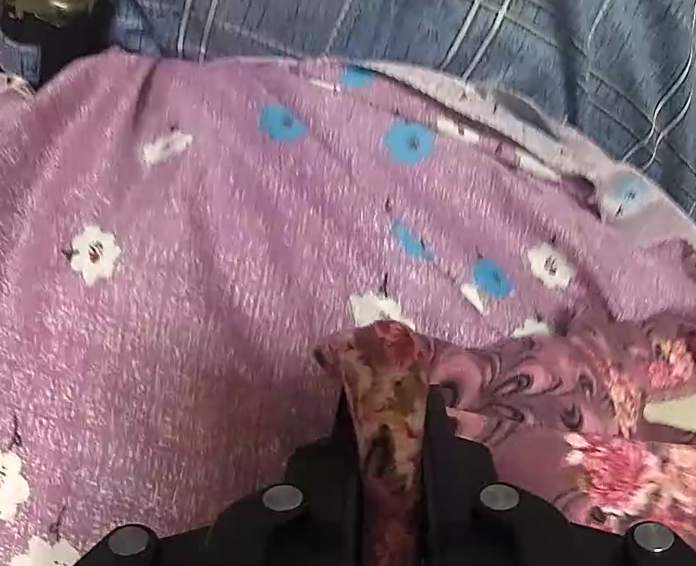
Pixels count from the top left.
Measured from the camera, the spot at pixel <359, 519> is eight centimetres away.
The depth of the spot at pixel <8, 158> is fifteen centimetres.
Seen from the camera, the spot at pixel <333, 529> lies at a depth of seven centimetres.
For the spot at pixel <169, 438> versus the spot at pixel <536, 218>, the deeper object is the spot at pixel <536, 218>.
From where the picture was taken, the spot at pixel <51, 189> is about sixteen centimetres away.
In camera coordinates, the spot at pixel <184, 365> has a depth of fourteen centimetres.
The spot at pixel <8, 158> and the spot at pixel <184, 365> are eleven centimetres apart.
